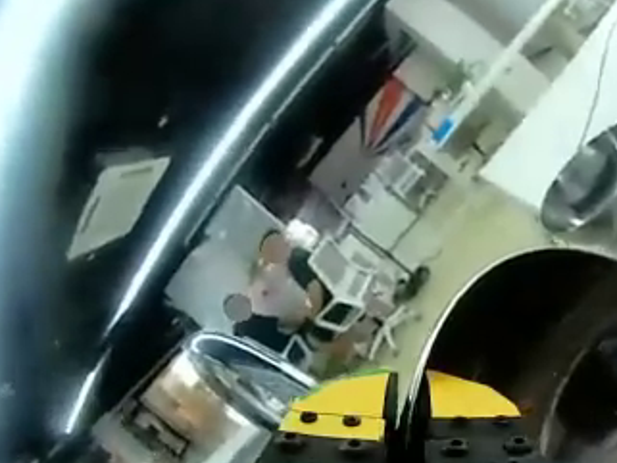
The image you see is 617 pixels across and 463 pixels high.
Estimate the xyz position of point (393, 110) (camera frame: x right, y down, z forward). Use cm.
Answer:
(111.9, -163.5, 525.4)

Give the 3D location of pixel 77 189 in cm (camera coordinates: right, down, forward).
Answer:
(-174.1, -26.4, 268.9)

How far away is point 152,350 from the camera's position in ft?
14.874

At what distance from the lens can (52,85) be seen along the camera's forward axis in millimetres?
1892

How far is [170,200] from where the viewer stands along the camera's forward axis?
4.080 metres

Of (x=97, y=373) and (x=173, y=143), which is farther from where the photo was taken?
(x=97, y=373)

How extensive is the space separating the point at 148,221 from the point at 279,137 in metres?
1.994

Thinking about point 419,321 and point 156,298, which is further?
point 156,298

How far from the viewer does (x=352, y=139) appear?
17.472 feet

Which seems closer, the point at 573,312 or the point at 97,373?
the point at 573,312

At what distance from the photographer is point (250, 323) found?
354.9 cm

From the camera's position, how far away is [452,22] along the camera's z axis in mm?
4926

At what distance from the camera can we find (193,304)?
4.606m

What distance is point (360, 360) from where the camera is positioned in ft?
12.022

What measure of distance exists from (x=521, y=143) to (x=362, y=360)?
2.923 meters

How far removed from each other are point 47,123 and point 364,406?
2619 millimetres

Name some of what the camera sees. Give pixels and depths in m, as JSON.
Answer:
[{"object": "steel bowl", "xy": [600, 415], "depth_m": 0.140}]

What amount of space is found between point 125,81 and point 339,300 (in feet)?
7.209
